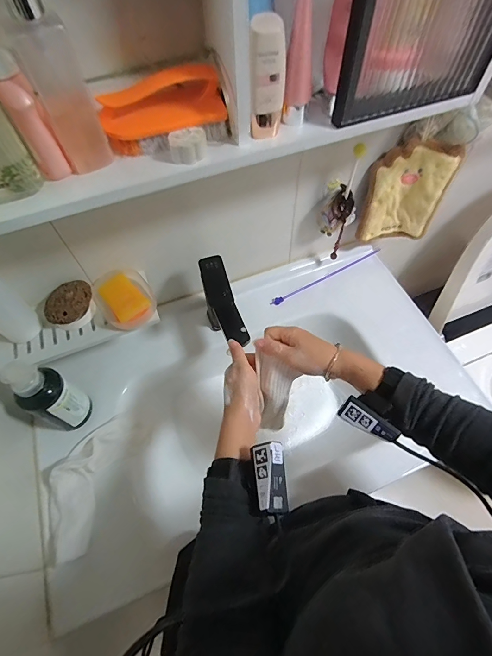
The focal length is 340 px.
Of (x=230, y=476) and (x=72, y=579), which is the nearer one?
(x=230, y=476)

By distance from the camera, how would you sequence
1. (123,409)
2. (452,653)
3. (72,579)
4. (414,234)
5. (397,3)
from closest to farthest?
1. (452,653)
2. (397,3)
3. (72,579)
4. (123,409)
5. (414,234)

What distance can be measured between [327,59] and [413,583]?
0.51 m

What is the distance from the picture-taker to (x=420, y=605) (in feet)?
0.62

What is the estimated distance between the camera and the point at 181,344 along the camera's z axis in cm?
71.4

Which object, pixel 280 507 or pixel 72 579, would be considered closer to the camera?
pixel 280 507

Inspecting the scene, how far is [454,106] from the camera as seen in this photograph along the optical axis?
0.45 meters

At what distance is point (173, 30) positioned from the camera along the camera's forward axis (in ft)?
1.23

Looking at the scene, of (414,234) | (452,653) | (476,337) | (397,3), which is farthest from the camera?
(476,337)

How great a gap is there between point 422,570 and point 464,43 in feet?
1.75

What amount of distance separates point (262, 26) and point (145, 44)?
13.3cm

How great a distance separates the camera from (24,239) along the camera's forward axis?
1.646ft

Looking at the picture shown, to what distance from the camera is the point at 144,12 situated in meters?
0.35

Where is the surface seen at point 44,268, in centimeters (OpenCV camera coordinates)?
(-32.5, -9.6, 55.3)

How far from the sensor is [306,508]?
0.46 metres

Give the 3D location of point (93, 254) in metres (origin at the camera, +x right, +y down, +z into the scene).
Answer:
(-0.253, -0.123, 0.570)

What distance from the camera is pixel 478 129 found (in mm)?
566

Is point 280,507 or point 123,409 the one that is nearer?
point 280,507

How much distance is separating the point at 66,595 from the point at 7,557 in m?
0.10

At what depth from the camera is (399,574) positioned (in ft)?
0.70

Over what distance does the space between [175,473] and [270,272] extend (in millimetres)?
469

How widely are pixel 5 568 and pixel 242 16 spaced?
2.274 feet

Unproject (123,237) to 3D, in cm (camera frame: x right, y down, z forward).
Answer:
(-20.2, -14.9, 57.0)
